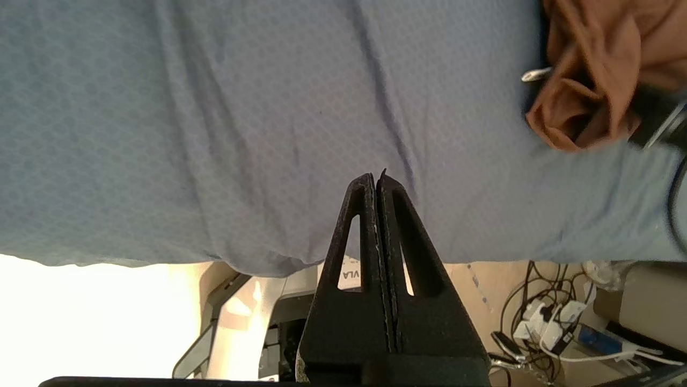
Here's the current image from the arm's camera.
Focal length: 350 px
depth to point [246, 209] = 23.3 cm
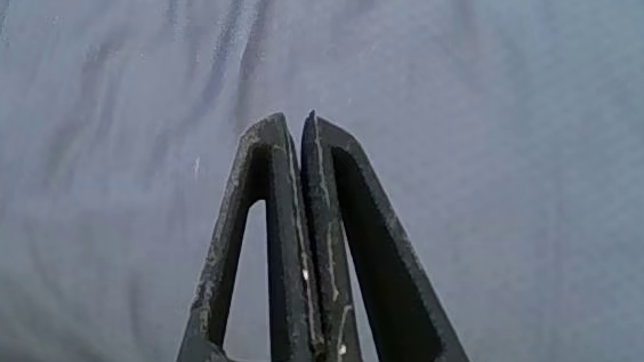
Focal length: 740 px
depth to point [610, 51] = 34.7 cm
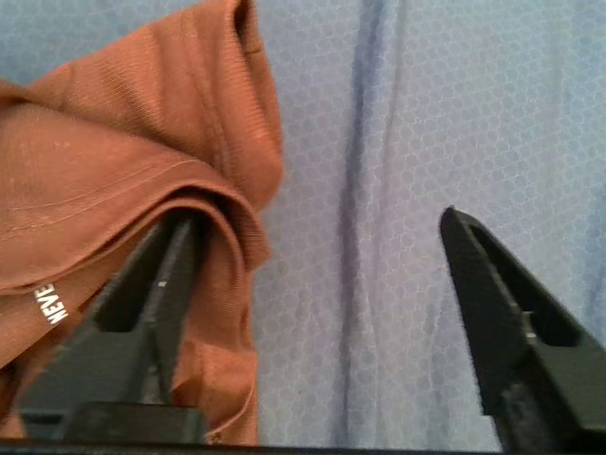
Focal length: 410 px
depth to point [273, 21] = 21.8 cm
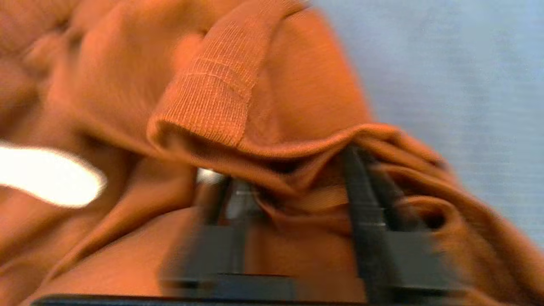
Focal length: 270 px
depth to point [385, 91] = 14.9 cm
